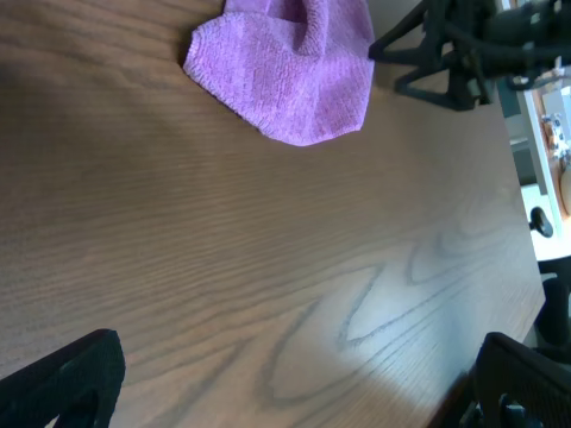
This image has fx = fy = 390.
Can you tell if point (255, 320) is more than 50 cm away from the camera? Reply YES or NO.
NO.
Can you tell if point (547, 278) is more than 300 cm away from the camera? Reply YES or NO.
NO.
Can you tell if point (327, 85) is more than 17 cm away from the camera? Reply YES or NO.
YES.
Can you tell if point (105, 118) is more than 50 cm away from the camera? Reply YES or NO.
NO.
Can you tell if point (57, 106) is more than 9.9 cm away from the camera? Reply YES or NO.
YES.
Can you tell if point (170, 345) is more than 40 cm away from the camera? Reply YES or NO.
NO.
